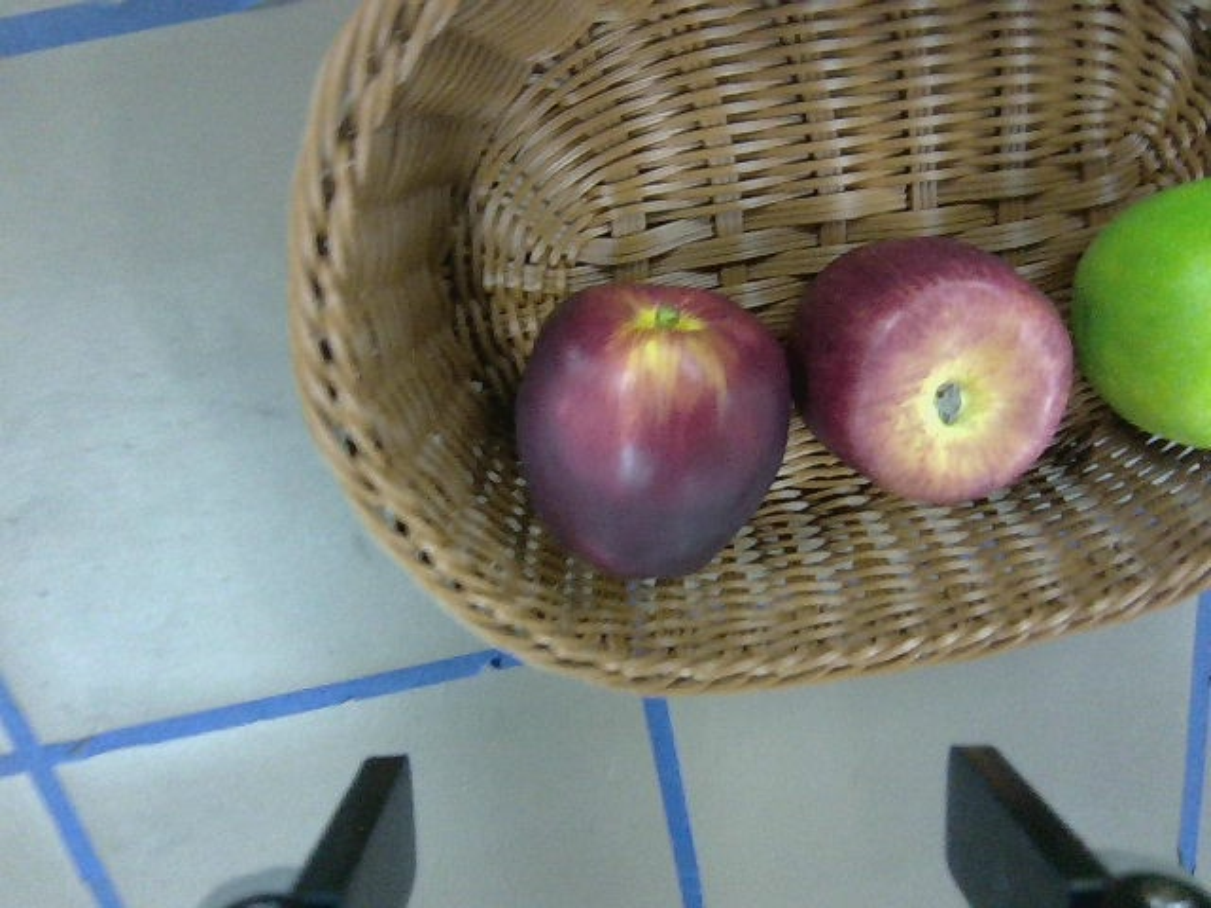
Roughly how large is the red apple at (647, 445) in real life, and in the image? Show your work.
True span ≈ 8.0 cm
Endpoints: (629, 575), (670, 289)
Span in the image = sqrt((670 - 629)^2 + (575 - 289)^2) = 289 px
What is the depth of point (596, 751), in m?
0.360
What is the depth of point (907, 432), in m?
0.242
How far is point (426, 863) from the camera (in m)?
0.371
